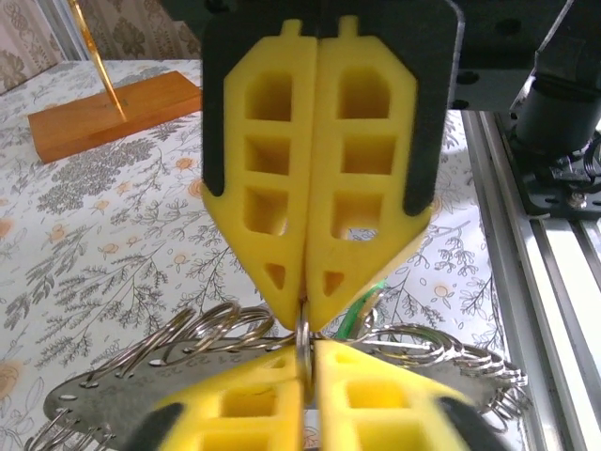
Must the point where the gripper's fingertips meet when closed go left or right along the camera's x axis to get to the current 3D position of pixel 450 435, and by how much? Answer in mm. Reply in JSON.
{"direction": "right", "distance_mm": 20}

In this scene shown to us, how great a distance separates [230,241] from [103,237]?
288 millimetres

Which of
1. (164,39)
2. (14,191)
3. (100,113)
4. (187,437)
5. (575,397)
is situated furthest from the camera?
(164,39)

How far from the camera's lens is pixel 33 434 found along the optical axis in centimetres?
20.8

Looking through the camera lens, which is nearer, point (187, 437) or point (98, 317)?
point (187, 437)

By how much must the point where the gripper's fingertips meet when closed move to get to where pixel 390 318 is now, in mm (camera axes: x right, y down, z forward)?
(56, 27, 150)

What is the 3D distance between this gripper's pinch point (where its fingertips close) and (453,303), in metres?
0.185

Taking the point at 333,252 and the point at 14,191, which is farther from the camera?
the point at 14,191

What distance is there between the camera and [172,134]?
17.69 inches

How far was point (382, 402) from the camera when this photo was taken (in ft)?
0.240

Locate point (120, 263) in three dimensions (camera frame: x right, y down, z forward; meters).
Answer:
(-0.150, 0.031, 0.299)

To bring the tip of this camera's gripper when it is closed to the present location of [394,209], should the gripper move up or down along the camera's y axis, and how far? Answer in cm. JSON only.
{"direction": "up", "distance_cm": 3.8}

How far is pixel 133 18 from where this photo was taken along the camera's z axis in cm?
67.3

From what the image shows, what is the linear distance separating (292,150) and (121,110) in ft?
1.576

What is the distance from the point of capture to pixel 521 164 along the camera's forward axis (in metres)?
0.336

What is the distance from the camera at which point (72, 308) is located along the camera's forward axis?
0.269 meters

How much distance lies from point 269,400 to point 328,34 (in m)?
0.074

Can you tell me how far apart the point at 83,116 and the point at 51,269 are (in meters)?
0.255

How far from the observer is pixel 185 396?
0.219ft

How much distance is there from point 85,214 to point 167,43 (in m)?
0.484

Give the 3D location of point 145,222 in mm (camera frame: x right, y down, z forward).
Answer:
(-145, -4, 334)

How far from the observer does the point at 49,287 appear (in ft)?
0.937

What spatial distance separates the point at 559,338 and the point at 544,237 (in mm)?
91

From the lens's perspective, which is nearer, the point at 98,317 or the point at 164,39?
the point at 98,317

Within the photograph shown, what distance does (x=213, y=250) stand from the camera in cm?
30.2

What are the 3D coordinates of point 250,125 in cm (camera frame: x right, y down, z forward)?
(-1.2, -2.2, 7.9)

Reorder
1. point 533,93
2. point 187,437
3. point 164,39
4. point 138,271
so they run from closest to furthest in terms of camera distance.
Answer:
point 187,437 → point 138,271 → point 533,93 → point 164,39
